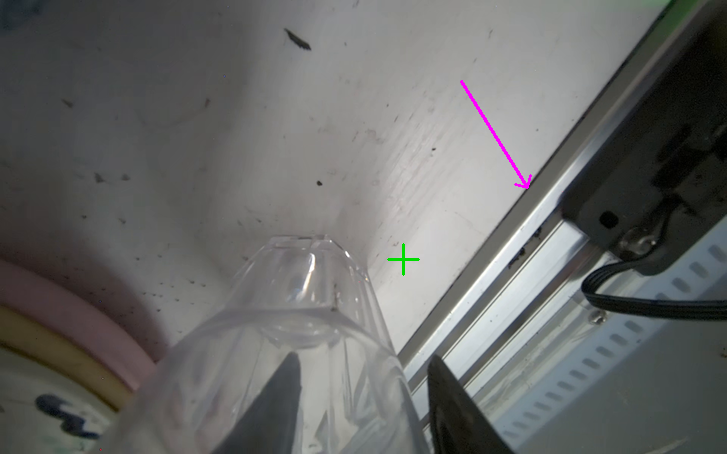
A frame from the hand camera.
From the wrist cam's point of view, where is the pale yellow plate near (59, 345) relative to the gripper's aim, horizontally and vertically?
10 centimetres left, 1 centimetre up
